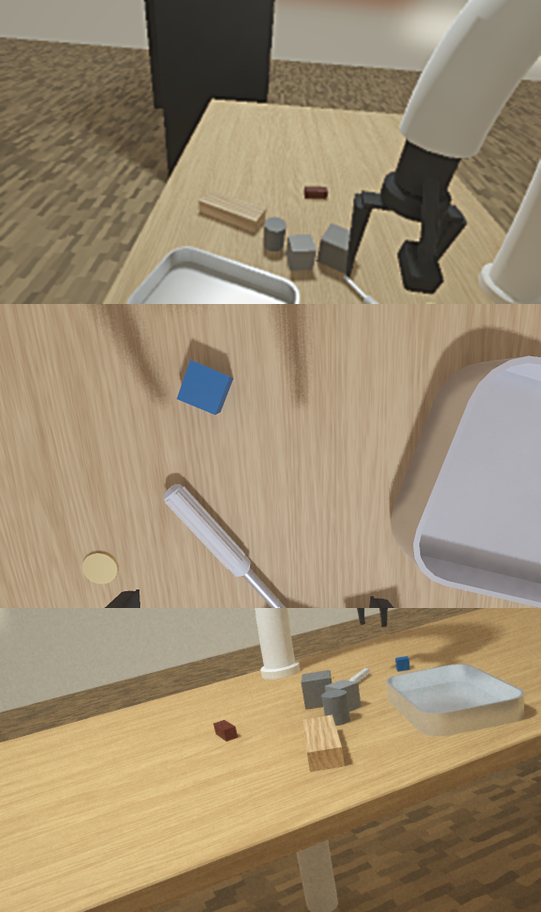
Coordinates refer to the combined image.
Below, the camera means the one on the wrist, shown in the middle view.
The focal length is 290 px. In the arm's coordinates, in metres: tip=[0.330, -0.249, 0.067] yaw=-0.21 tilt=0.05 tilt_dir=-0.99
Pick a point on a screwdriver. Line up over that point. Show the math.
Screwdriver: at (215, 540)
Going straight down, the gripper lands at: (258, 495)
Error right in the image ≈ -0.027 m
Error up in the image ≈ -0.026 m
Image right, in the arm's axes = (cos(yaw), sin(yaw)) = (cos(-0.21), sin(-0.21)) = (0.978, -0.208)
Image up, in the arm's axes = (-sin(yaw), cos(yaw)) = (0.208, 0.978)
Move = error right × image right + error up × image up = -0.027 × (0.978, -0.208) + (-0.026) × (0.208, 0.978) = (-0.032, -0.020) m
Goal = tip + move = (0.330, -0.249) + (-0.032, -0.020) = (0.298, -0.269) m
Length of the move = √((-0.032)² + (-0.020)²) = 0.038 m
Lined up to begin with (within 0.02 m)? 0.038 ≥ 0.02, so no
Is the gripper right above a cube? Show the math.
Cube: at (204, 388)
Going straight down, the gripper lands at: (258, 495)
Error right in the image ≈ -0.031 m
Error up in the image ≈ 0.071 m
Image right, in the arm's axes = (cos(yaw), sin(yaw)) = (cos(-0.21), sin(-0.21)) = (0.978, -0.208)
Image up, in the arm's axes = (-sin(yaw), cos(yaw)) = (0.208, 0.978)
Move = error right × image right + error up × image up = -0.031 × (0.978, -0.208) + 0.071 × (0.208, 0.978) = (-0.016, 0.076) m
Goal = tip + move = (0.330, -0.249) + (-0.016, 0.076) = (0.314, -0.173) m
Length of the move = √((-0.016)² + 0.076²) = 0.078 m
Lined up (within 0.02 m)? 0.078 ≥ 0.02, so no
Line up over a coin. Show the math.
Coin: at (100, 567)
Going straight down, the gripper lands at: (258, 495)
Error right in the image ≈ -0.111 m
Error up in the image ≈ -0.056 m
Image right, in the arm's axes = (cos(yaw), sin(yaw)) = (cos(-0.21), sin(-0.21)) = (0.978, -0.208)
Image up, in the arm's axes = (-sin(yaw), cos(yaw)) = (0.208, 0.978)
Move = error right × image right + error up × image up = -0.111 × (0.978, -0.208) + (-0.056) × (0.208, 0.978) = (-0.120, -0.032) m
Goal = tip + move = (0.330, -0.249) + (-0.120, -0.032) = (0.210, -0.281) m
Length of the move = √((-0.120)² + (-0.032)²) = 0.124 m
Lined up to begin with (within 0.02 m)? 0.124 ≥ 0.02, so no
